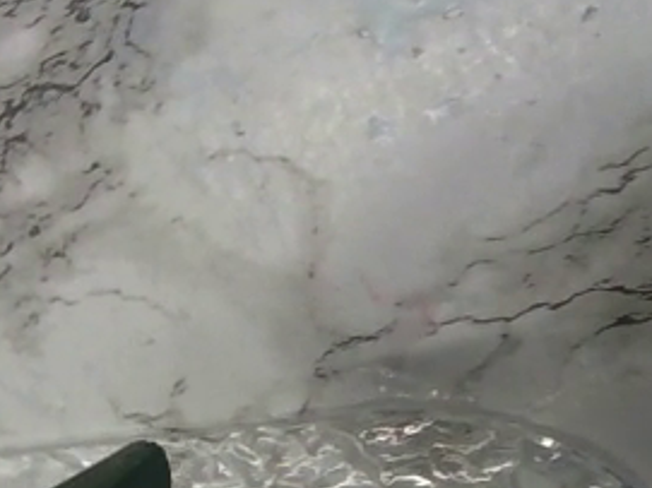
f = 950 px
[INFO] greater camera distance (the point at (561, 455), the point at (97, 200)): the point at (97, 200)
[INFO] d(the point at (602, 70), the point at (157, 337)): 10.0 centimeters
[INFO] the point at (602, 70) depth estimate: 13.9 centimeters
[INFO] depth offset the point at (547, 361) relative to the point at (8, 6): -3.8 centimeters
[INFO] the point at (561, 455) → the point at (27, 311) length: 11.5 centimeters
